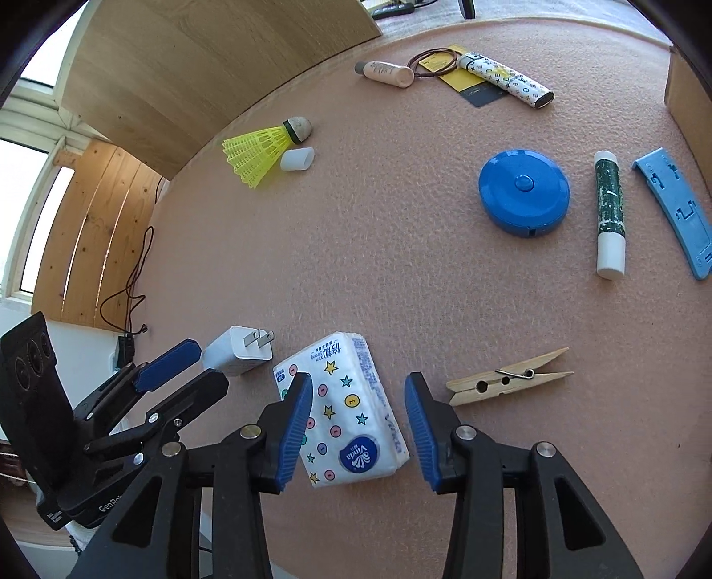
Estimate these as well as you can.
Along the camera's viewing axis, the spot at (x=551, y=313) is eleven centimetres out.
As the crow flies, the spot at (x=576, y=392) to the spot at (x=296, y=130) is twenty-eight centimetres.
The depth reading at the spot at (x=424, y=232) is sixteen centimetres.
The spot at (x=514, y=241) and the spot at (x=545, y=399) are eight centimetres apart.
